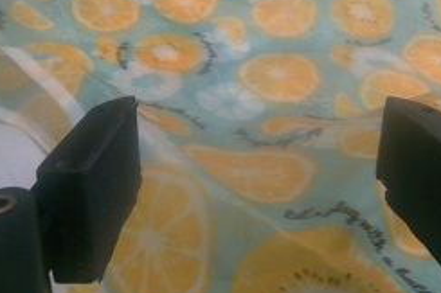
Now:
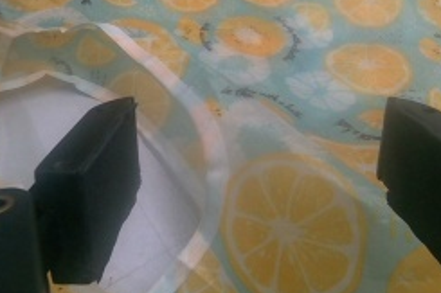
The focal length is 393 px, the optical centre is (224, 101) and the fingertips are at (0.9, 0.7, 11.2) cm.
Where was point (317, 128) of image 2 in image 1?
[214, 138]
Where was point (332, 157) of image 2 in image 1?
[197, 165]
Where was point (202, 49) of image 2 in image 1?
[117, 68]
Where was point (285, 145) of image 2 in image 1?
[155, 156]
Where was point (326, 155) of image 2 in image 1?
[192, 164]
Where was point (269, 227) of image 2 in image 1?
[137, 237]
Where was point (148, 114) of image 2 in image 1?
[56, 134]
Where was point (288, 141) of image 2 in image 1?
[159, 152]
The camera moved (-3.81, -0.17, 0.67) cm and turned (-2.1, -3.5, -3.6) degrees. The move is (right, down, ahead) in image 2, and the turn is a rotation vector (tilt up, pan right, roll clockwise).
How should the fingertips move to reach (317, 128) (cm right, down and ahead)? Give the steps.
Same point in image 1: (214, 138)
Lens distortion: small
With the camera's turn undone = (214, 138) rotated by (2.1, 3.5, 3.6) degrees = (236, 124)
Disparity in x = 236 - 317 = -81 px
Pixels from centre = 236 - 224 = 12 px
Depth = (focal length * move right - pixels from centre * move ahead) / disparity = (393 * (-3.81) - 12 * 0.67) / (-81) = (-1497.33 - 8.04) / (-81) = -1505.37 / (-81) = 18.6 cm
Right of the camera = (x - centre x) * depth / focal length = (317 - 224) * 18.6 / 393 = 4.4 cm
Down from the camera = (y - centre y) * depth / focal length = (128 - 101) * 18.6 / 393 = 1.3 cm
Offset = (right, down, depth) - fingertips = (4.4, 1.3, 18.6) - (0.9, 0.7, 11.2) = (3.5, 0.6, 7.4) cm
Between the fingers? no
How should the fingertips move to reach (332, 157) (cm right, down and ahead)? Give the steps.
Same point in image 1: (197, 165)
Lens distortion: small
With the camera's turn undone = (197, 165) rotated by (2.1, 3.5, 3.6) degrees = (218, 149)
Disparity in x = 218 - 332 = -114 px
Pixels from centre = 218 - 224 = -6 px
Depth = (focal length * move right - pixels from centre * move ahead) / disparity = (393 * (-3.81) - (-6) * 0.67) / (-114) = (-1497.33 - (-4.02)) / (-114) = -1493.31 / (-114) = 13.1 cm
Right of the camera = (x - centre x) * depth / focal length = (332 - 224) * 13.1 / 393 = 3.6 cm
Down from the camera = (y - centre y) * depth / focal length = (157 - 101) * 13.1 / 393 = 1.9 cm
Offset = (right, down, depth) - fingertips = (3.6, 1.9, 13.1) - (0.9, 0.7, 11.2) = (2.7, 1.2, 1.9) cm
Between the fingers? maybe
